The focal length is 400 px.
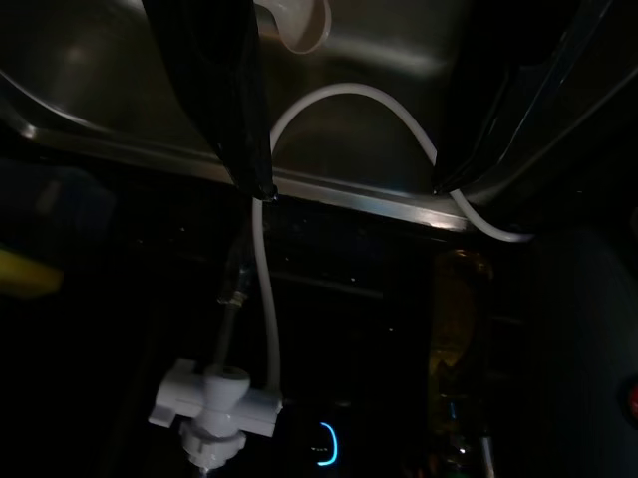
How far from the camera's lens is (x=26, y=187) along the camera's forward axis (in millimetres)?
445

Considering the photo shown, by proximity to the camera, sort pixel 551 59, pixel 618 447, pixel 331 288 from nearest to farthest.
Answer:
pixel 551 59 < pixel 618 447 < pixel 331 288

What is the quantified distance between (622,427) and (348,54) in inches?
18.34

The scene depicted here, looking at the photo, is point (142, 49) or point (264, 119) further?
point (142, 49)

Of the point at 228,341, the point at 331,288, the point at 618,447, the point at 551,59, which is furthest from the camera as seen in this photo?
the point at 331,288

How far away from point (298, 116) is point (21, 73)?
28.0 cm

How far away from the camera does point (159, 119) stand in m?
0.45

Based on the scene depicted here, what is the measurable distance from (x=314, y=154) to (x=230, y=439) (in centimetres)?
31.4

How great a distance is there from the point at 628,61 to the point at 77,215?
0.53m

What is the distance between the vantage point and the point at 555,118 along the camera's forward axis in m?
0.33

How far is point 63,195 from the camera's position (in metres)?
0.45

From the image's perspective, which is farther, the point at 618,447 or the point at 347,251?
the point at 347,251

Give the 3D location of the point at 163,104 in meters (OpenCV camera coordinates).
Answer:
(-0.174, -0.168, 0.453)

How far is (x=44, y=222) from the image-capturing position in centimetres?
43.4

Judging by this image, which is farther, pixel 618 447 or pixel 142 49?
pixel 142 49

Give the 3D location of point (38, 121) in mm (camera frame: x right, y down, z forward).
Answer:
(-302, -140, 429)

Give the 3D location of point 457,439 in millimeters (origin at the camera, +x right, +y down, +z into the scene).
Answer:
(153, 205, 423)

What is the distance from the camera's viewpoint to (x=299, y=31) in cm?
46.4

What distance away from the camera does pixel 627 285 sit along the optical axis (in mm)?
342

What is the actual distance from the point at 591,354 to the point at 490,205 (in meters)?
0.17

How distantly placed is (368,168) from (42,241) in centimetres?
36.8

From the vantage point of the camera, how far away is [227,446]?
10.46 inches

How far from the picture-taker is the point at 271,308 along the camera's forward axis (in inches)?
15.53
